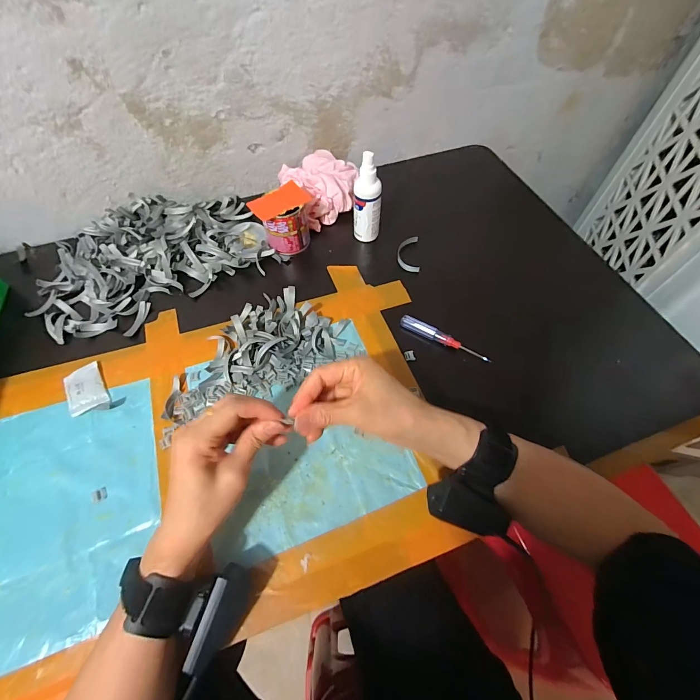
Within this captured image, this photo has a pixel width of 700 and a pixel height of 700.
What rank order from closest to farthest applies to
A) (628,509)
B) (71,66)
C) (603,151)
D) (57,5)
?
(628,509) → (57,5) → (71,66) → (603,151)

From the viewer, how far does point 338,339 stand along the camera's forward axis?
446mm

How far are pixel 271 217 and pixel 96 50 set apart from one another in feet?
0.857

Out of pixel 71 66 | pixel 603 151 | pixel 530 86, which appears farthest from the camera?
pixel 603 151

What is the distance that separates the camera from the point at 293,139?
0.553 metres

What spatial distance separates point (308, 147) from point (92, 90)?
11.52 inches

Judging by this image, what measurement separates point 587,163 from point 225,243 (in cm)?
88.5

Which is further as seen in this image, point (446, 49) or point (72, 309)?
point (446, 49)

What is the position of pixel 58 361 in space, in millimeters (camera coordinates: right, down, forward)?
(-377, 15, 438)

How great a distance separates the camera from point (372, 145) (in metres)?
0.606

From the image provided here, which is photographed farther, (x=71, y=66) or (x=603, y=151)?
(x=603, y=151)

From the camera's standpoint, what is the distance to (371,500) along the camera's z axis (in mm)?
345

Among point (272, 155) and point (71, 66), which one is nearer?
point (71, 66)

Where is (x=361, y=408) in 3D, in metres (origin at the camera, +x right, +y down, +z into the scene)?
(0.010, 0.051, 0.295)

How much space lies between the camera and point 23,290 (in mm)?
513

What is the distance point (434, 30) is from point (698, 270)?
0.529 meters

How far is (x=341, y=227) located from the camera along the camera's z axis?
564 mm

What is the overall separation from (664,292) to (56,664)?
0.895m

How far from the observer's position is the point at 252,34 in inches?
17.03

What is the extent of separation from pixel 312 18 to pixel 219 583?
0.644 m

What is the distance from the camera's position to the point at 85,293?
1.578 ft

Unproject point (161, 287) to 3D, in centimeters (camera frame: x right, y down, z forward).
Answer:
(-27.2, -9.0, 48.7)

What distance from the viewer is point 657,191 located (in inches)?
24.11
